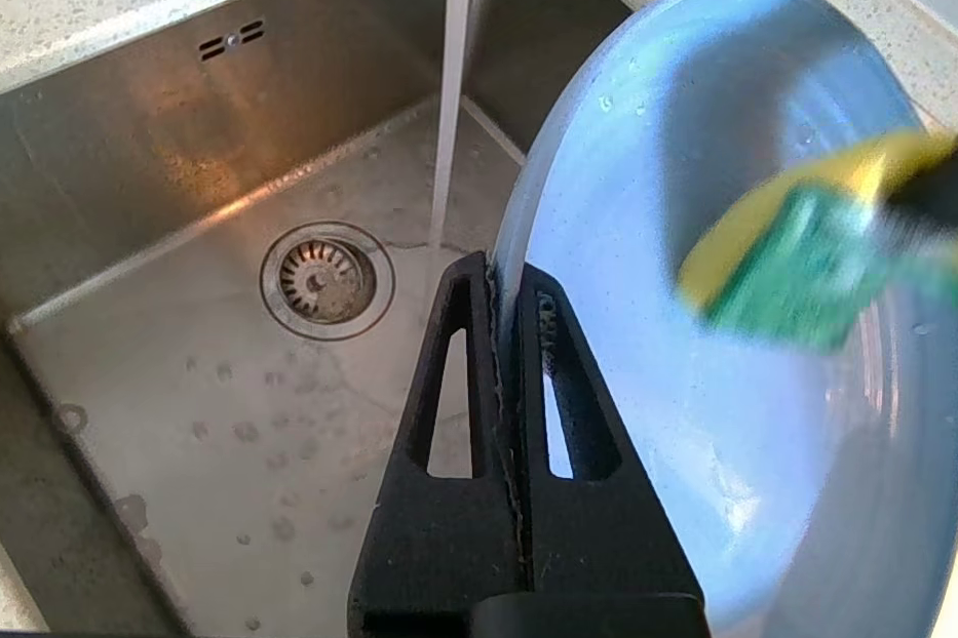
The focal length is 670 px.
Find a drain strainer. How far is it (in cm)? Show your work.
Position in the image: (328, 271)
Edge pixels: (261, 281), (393, 281)
Size in the image = 393 - 261 = 132 px
Actual size: about 11.9 cm
Distance = focal length * actual size / size in the image = 670 * 11.9 / 132 = 60.4 cm
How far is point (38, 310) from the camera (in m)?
0.56
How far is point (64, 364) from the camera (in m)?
0.55
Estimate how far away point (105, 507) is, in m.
0.51
